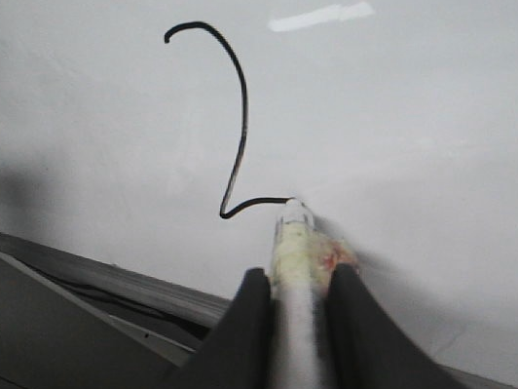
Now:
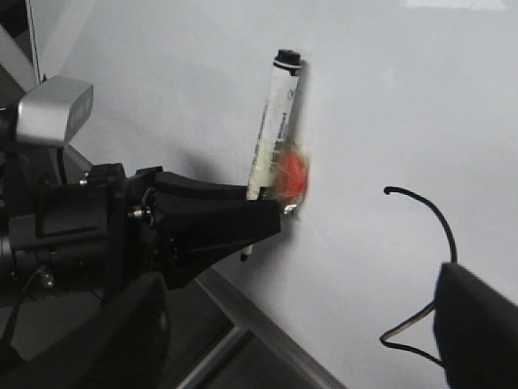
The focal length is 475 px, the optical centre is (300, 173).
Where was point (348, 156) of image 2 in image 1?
[128, 31]
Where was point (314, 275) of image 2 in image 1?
[151, 190]
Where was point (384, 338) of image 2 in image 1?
[222, 211]
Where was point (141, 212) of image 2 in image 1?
moved
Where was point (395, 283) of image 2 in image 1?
[213, 143]
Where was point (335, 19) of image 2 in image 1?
out of view
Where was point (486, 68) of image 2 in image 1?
out of view
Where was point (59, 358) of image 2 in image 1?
on the gripper
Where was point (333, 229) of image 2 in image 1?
[146, 124]
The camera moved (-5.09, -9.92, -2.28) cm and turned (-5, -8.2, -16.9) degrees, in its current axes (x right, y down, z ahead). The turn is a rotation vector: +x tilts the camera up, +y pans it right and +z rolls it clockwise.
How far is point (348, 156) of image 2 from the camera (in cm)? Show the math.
Same point in image 1: (128, 31)
Lens distortion: small
Without the rotation = (128, 31) rotated by (5, 8.2, 16.9) degrees = (250, -44)
Parallax in y = -44 - 156 = -200 px
Pixels from centre = -44 - 173 = -217 px
Depth = (focal length × move down - pixels from centre × move ahead) / parallax = (475 × (-9.92) - (-217) × (-2.28)) / (-200) = (-4712 - 494.76) / (-200) = -5206.76 / (-200) = 26.0 cm
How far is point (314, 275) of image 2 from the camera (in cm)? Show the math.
Same point in image 1: (151, 190)
Lens distortion: small
Without the rotation = (151, 190) rotated by (5, 8.2, 16.9) degrees = (229, 116)
Parallax in y = 116 - 275 = -159 px
Pixels from centre = 116 - 173 = -57 px
Depth = (focal length × move down - pixels from centre × move ahead) / parallax = (475 × (-9.92) - (-57) × (-2.28)) / (-159) = (-4712 - 129.96) / (-159) = -4841.96 / (-159) = 30.5 cm
